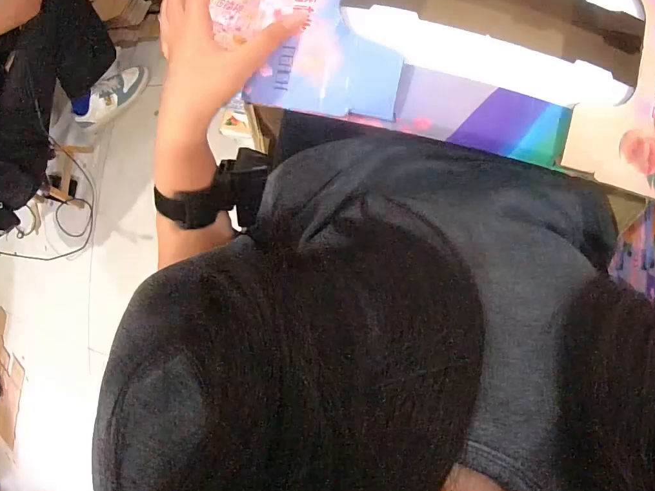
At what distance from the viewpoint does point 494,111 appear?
0.909 ft

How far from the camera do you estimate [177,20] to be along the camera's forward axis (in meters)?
0.261

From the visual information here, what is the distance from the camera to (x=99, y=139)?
3.335 feet

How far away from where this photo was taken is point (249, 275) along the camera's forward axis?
0.261 metres

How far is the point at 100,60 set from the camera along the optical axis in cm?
84.2

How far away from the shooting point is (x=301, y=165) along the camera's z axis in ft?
1.336

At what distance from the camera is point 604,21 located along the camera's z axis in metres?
0.288

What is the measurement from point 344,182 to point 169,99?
18.6cm

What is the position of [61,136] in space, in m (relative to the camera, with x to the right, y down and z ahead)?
(-0.906, -0.333, 1.070)

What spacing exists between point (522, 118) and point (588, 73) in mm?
73

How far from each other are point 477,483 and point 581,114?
10.89 inches

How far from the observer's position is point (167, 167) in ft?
0.948

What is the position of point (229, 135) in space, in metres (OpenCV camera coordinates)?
(-0.223, -0.239, 0.839)

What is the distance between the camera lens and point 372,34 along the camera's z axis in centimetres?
27.0

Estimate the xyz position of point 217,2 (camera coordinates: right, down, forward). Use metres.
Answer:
(-0.202, -0.407, 0.565)
